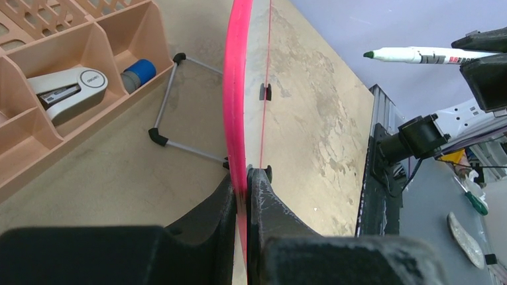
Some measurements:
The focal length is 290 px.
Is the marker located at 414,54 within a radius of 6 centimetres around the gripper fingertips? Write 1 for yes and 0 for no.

0

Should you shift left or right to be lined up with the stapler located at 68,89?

Left

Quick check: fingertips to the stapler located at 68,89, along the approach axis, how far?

Approx. 11 centimetres

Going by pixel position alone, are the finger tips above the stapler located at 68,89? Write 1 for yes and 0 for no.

0

